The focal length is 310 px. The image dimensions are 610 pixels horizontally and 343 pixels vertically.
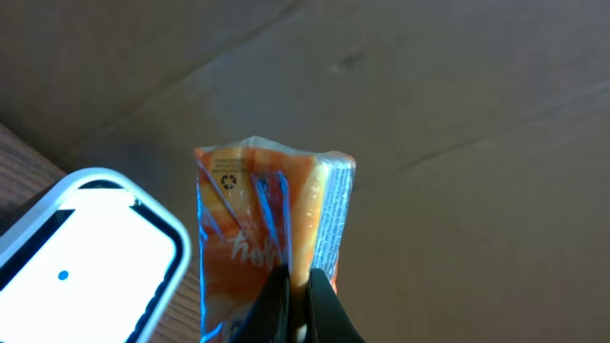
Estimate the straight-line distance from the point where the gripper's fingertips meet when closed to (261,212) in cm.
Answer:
2.5

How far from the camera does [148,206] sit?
0.176m

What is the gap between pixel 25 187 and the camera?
7.92 inches

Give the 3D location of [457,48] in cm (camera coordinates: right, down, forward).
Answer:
(9.7, -7.7, 19.2)

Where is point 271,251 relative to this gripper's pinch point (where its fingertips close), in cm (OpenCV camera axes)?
(-1.0, -1.0, 0.2)

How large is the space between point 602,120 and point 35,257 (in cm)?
34.9

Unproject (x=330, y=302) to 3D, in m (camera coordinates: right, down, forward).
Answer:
(0.006, 0.030, 0.069)

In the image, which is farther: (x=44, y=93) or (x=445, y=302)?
(x=445, y=302)

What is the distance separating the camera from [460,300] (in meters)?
0.351

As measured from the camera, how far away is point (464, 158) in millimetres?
241

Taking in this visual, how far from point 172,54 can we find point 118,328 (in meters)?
0.158

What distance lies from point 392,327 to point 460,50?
33.1 cm

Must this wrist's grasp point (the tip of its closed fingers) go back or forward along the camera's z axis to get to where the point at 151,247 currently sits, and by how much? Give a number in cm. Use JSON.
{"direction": "forward", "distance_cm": 7.7}

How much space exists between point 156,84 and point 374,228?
214 mm

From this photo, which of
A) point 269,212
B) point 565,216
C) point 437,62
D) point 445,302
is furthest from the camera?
point 445,302

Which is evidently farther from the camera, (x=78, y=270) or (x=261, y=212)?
(x=78, y=270)

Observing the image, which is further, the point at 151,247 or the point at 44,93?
the point at 44,93

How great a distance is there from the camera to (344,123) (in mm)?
224

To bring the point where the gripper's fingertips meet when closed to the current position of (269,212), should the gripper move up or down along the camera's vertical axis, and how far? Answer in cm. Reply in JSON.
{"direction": "up", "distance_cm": 2.2}

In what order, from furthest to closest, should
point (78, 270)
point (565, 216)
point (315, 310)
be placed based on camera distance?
point (565, 216) → point (78, 270) → point (315, 310)

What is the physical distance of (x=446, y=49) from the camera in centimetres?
19.3

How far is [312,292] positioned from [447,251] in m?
0.274

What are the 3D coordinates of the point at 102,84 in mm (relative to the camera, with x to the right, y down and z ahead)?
(-135, -58, 207)

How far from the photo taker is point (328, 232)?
92mm

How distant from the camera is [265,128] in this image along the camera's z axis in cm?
22.6

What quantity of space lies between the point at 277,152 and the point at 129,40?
159 millimetres

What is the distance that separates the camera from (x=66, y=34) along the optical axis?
0.189 m
